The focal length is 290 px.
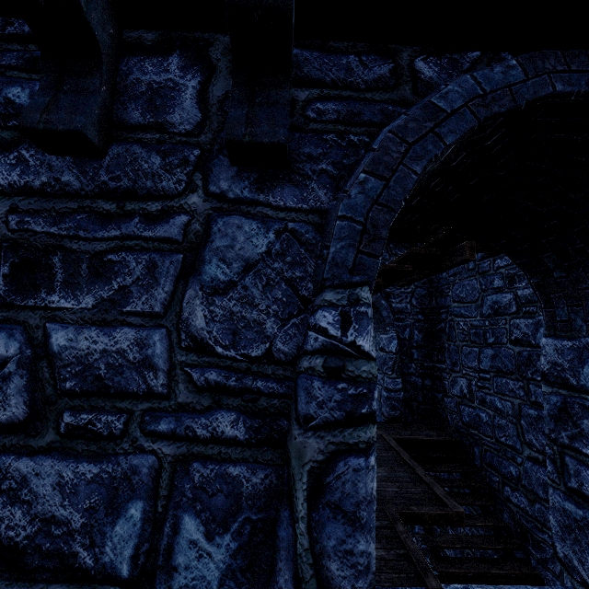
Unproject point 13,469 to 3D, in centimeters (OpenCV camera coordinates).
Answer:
(-136, 85, 142)

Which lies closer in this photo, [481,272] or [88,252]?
[88,252]

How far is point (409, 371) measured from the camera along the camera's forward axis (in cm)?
945

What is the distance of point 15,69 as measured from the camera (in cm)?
168

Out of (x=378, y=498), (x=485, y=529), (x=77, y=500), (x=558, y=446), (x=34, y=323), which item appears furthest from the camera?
(x=485, y=529)

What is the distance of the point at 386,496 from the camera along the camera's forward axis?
4.91 metres

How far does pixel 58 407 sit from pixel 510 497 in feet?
27.0

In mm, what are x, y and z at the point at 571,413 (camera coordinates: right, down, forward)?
(3107, 1339, 3309)

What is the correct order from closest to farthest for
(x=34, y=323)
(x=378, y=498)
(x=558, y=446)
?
(x=34, y=323), (x=558, y=446), (x=378, y=498)

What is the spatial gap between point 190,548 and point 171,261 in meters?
1.41

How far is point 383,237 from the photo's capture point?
1549 mm

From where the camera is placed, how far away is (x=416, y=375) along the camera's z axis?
9445 millimetres

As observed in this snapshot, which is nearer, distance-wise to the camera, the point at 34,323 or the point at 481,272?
the point at 34,323

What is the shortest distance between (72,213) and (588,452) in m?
5.02

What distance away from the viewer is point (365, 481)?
129 cm

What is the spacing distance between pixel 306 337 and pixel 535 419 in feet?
21.4

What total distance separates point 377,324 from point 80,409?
965cm

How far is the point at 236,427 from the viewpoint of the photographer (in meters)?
1.48

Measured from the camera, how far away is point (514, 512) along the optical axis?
602 centimetres

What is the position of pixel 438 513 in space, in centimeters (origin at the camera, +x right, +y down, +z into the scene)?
(219, 332, 447)

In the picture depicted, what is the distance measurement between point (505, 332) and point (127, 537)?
7479mm

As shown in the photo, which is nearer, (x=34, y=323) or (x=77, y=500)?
(x=77, y=500)

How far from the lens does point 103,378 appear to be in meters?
1.49
